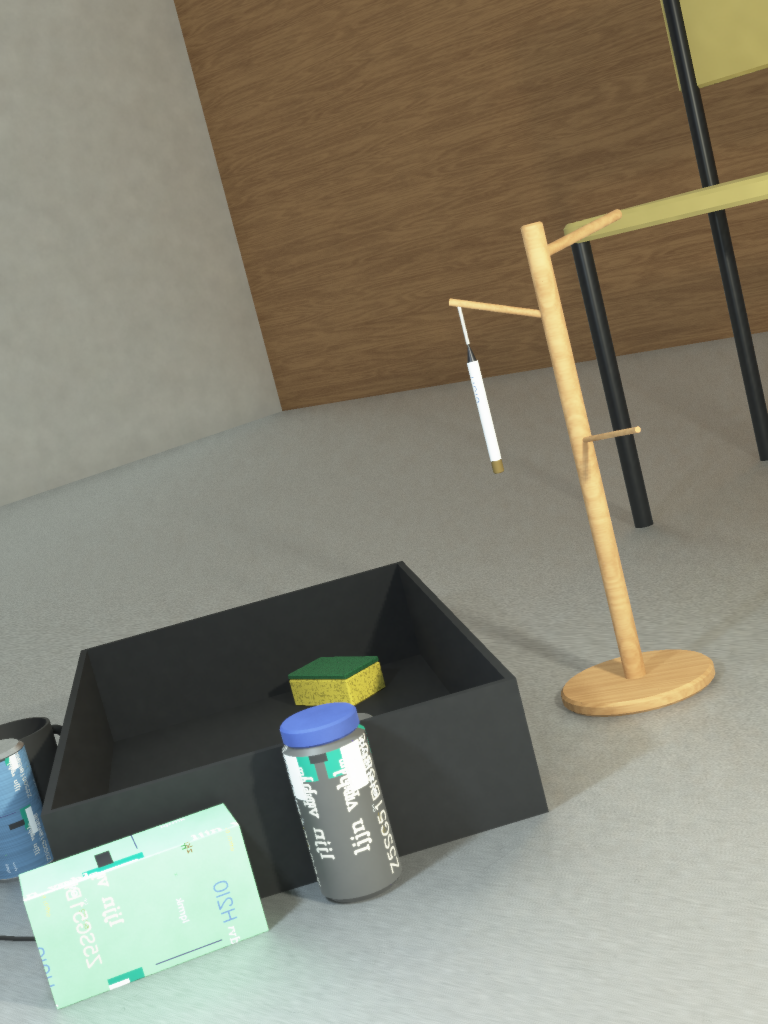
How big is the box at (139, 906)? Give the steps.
Physical size ≈ 16.7 cm
Edge pixels: (37, 942), (250, 868)
Size in the image = √((250 − 37)² + (942 − 868)²) = 225 px
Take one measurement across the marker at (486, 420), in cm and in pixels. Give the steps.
Physical size ≈ 13.1 cm
Edge pixels: (468, 344), (499, 472)
Size in the image = √((499 − 468)² + (472 − 344)²) = 132 px
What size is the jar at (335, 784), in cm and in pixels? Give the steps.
Physical size ≈ 15.5 cm
Edge pixels: (314, 706), (366, 898)
Size in the image = √((366 − 314)² + (898 − 706)²) = 199 px
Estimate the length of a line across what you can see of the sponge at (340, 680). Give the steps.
Physical size ≈ 10.9 cm
Edge pixels: (290, 683), (383, 679)
Size in the image = √((383 − 290)² + (683 − 679)²) = 93 px
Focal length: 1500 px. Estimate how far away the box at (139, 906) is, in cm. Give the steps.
Distance = focal length × physical size / size in the image = 1500 × 16.7 / 225 = 111.3 cm
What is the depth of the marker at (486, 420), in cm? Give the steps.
Distance = focal length × physical size / size in the image = 1500 × 13.1 / 132 = 148.9 cm
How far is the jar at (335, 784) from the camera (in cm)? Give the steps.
Distance = focal length × physical size / size in the image = 1500 × 15.5 / 199 = 116.8 cm
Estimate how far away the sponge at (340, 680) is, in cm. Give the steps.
Distance = focal length × physical size / size in the image = 1500 × 10.9 / 93 = 175.8 cm
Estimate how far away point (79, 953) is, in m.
1.124
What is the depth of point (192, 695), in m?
1.804
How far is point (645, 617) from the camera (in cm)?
176.0
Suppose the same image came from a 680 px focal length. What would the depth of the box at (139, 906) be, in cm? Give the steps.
Distance = focal length × physical size / size in the image = 680 × 16.7 / 225 = 50.5 cm
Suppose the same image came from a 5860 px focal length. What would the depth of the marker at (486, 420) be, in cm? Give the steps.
Distance = focal length × physical size / size in the image = 5860 × 13.1 / 132 = 581.6 cm
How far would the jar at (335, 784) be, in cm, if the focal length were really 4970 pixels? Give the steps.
Distance = focal length × physical size / size in the image = 4970 × 15.5 / 199 = 387.1 cm
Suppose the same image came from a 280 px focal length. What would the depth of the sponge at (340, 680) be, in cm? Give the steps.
Distance = focal length × physical size / size in the image = 280 × 10.9 / 93 = 32.8 cm
